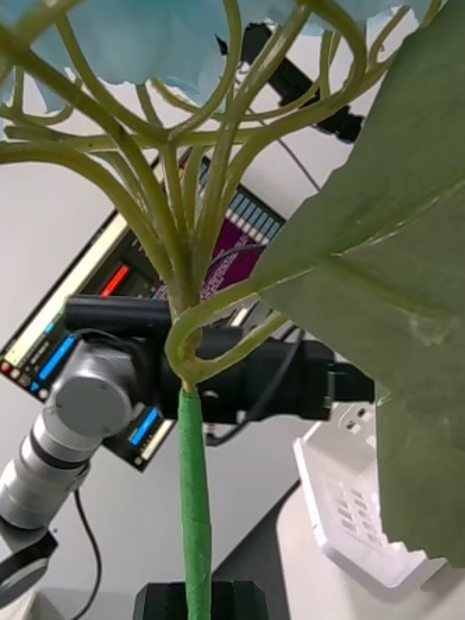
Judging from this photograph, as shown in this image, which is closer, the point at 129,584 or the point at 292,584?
the point at 292,584

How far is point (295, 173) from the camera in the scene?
230.2 cm

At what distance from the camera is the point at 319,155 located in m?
2.31

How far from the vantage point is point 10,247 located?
2162 millimetres

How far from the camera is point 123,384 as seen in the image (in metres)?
0.43

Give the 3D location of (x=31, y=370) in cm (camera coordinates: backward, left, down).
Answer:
(-192.3, 72.4, 21.9)

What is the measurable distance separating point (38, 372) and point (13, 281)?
46.1 cm

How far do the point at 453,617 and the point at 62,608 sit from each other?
2.76 m

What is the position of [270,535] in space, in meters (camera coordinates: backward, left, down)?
(-2.582, -0.177, 1.068)

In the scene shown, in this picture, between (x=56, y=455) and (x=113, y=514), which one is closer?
(x=56, y=455)

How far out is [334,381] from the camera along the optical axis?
0.49 m

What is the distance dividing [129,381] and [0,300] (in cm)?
193.5

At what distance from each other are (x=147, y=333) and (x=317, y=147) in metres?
2.01

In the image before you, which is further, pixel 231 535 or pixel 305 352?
pixel 231 535

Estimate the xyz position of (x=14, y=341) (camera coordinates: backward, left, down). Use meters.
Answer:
(-1.912, 0.781, 0.112)

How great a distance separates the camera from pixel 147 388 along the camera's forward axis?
0.45 meters

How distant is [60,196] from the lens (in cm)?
217.7

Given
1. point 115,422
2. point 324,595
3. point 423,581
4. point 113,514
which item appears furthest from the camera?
point 113,514

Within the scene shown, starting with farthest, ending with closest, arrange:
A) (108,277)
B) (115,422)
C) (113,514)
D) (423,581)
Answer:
1. (113,514)
2. (108,277)
3. (423,581)
4. (115,422)

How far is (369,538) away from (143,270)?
1462 mm

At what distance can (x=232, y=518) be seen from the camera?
8.829ft

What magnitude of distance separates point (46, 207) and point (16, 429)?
0.94 m

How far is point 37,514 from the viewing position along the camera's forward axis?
1.805 feet
